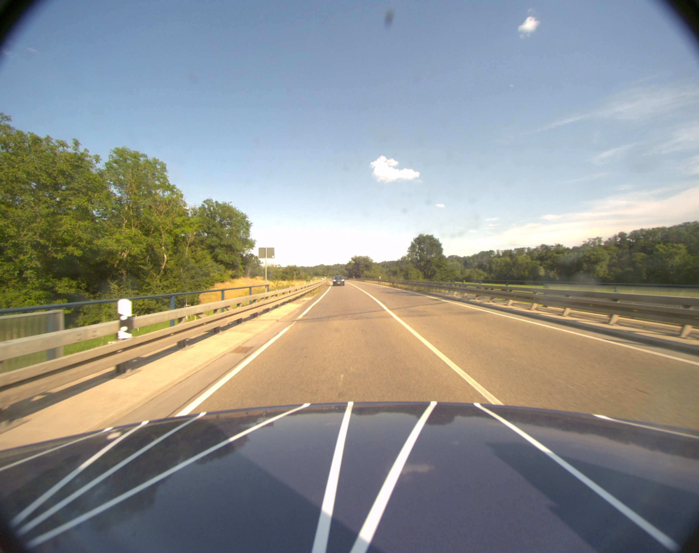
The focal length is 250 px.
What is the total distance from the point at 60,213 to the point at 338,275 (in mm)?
30560

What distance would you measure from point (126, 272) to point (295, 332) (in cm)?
2963

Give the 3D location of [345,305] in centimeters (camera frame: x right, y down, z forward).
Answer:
(-31, 146, 1361)

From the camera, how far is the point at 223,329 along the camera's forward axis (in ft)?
20.2

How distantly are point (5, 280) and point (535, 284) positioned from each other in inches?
1628

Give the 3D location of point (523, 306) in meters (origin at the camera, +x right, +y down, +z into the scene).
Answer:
(7.52, 1.19, 10.68)

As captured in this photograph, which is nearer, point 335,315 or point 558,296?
point 558,296

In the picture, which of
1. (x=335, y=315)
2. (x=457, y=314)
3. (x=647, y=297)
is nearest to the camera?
(x=647, y=297)

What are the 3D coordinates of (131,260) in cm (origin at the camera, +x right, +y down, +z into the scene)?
(-2382, -200, 2663)

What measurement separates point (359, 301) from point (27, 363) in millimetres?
12858

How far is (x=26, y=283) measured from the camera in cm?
2167

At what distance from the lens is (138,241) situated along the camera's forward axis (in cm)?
2570

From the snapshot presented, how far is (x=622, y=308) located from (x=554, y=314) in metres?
2.77

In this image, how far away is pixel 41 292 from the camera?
2082 cm

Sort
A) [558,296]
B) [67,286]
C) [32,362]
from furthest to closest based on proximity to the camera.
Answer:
[67,286]
[558,296]
[32,362]

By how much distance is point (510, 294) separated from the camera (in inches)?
400

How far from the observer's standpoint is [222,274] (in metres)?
59.0

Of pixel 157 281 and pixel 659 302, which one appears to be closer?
pixel 659 302

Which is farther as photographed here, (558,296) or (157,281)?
(157,281)

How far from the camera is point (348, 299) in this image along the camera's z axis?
54.3 ft

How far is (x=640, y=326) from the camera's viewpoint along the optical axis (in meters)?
6.48

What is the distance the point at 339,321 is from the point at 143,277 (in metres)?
30.4

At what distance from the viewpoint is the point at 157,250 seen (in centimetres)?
2976
